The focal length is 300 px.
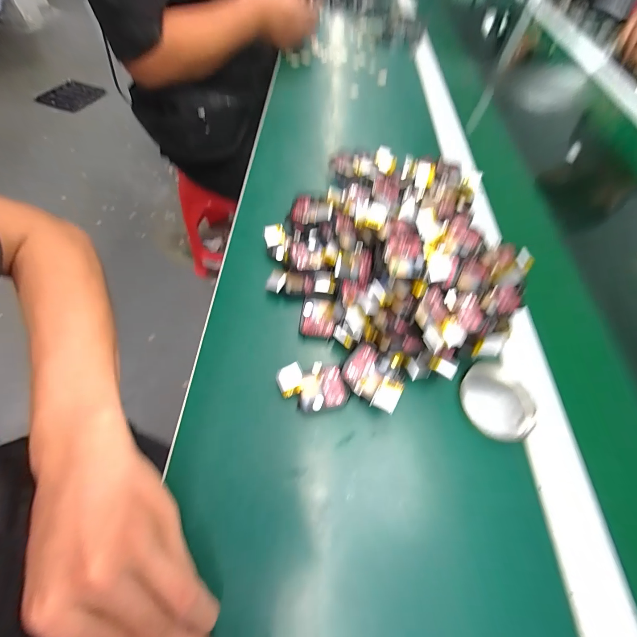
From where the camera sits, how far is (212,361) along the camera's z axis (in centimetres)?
28.4

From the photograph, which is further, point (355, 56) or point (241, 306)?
point (355, 56)

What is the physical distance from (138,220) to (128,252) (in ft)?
0.638

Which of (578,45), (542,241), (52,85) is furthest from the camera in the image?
(52,85)

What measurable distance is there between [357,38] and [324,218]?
688 millimetres

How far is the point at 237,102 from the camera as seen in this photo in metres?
0.665

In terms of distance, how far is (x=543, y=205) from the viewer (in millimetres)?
1489

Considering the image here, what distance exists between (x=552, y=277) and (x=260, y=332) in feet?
5.215

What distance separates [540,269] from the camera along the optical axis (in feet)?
4.793

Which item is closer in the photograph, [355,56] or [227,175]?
[355,56]

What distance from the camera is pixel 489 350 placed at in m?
0.258

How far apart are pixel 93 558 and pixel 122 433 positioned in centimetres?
7.2

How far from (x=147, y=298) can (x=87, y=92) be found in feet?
4.894

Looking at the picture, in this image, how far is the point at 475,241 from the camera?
0.972 feet

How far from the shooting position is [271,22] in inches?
23.80

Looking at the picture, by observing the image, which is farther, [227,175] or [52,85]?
[52,85]

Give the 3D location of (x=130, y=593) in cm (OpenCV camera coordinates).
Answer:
(-10.0, 14.5, 15.9)

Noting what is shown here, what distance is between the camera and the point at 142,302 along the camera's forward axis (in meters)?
1.107

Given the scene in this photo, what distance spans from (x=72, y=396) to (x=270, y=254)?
22.1cm

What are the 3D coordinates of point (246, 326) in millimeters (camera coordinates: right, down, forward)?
(-74, 8, 307)

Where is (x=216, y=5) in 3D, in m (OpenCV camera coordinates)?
(-0.181, -0.556, 0.532)

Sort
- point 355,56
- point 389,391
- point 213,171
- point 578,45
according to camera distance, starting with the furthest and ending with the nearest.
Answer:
point 578,45 → point 213,171 → point 355,56 → point 389,391

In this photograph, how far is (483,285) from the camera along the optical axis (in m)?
0.286
